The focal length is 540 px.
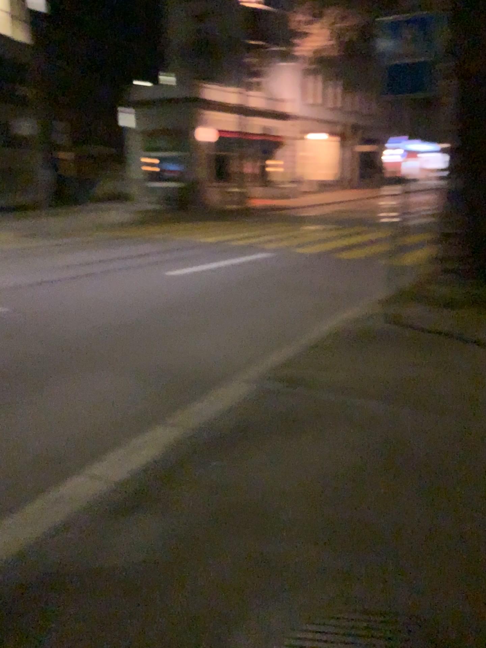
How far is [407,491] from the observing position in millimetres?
2750

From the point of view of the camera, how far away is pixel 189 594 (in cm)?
211

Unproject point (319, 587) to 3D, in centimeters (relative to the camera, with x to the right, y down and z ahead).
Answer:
(30, 106, 213)

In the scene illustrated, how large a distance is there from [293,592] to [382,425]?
160 centimetres

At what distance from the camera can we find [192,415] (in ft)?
12.7

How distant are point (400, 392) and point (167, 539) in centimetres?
221

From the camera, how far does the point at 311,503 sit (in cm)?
266

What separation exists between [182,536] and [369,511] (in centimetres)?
89

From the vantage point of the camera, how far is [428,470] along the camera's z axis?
294cm

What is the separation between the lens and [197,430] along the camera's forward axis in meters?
3.57

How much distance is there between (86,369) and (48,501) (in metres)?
2.14

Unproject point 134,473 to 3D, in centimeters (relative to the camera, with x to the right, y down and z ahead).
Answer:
(-60, 87, 302)

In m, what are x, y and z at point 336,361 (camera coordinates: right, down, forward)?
(0.81, 0.39, 4.66)

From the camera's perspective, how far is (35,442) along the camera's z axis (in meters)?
3.58

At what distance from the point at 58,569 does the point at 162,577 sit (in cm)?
46

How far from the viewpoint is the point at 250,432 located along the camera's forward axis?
11.4 ft

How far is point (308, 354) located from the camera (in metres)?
4.88

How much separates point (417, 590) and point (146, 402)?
2.56 metres
